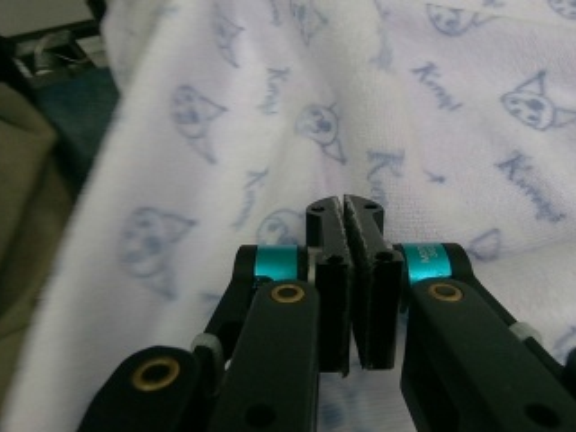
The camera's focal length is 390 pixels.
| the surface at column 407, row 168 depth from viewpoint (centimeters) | 14.4 |
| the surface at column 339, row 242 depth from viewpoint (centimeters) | 8.8 |
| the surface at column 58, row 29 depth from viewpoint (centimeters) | 113.1 |
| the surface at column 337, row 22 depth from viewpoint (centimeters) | 16.8 |
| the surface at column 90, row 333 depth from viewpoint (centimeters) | 10.7 |
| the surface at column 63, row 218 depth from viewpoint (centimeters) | 23.4 |
